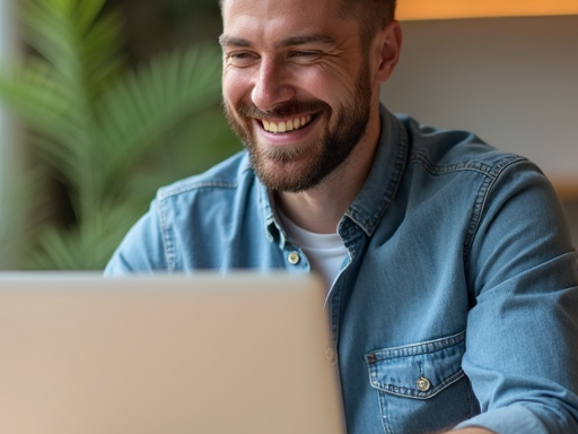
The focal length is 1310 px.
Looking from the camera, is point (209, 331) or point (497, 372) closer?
point (209, 331)

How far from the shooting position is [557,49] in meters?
4.27

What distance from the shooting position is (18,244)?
3651 millimetres

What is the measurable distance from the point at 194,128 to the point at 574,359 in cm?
236

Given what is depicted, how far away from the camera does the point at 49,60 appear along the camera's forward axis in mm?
4172

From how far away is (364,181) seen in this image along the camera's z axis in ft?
5.63

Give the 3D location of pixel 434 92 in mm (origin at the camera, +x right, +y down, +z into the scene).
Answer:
(483, -415, 4343)

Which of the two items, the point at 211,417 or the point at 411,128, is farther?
the point at 411,128

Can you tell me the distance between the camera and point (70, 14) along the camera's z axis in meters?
3.34

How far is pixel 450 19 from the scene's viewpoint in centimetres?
434

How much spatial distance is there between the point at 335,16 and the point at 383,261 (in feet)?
1.01

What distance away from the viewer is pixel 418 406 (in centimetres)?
151

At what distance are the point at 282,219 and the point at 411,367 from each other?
0.98 ft

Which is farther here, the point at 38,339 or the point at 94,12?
the point at 94,12

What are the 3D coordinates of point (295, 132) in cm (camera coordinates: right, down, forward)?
(1, -11, 164)

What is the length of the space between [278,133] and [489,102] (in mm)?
2763

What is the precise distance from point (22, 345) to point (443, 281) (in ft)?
2.15

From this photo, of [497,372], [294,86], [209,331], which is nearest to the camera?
[209,331]

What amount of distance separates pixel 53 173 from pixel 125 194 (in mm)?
752

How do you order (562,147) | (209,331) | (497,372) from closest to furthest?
(209,331) < (497,372) < (562,147)

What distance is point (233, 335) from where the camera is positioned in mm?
936

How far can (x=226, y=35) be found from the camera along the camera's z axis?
1.61 meters

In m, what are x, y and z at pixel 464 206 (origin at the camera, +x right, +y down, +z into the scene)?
(0.21, -0.01, 1.55)
